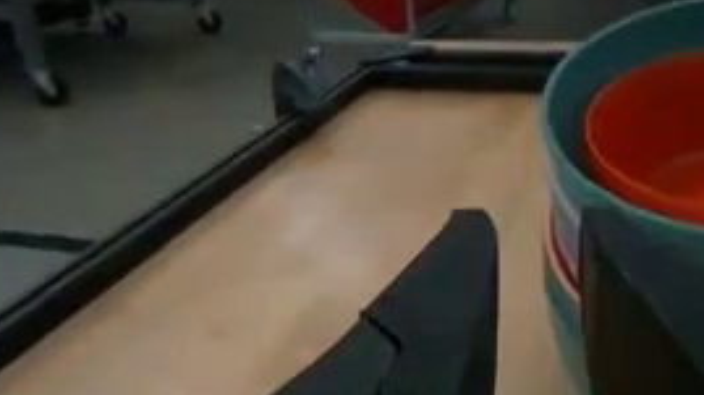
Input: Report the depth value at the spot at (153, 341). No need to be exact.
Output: 48 cm
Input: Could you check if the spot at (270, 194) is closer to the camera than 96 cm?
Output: Yes
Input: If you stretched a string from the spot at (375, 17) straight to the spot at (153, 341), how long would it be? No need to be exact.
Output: 286 cm
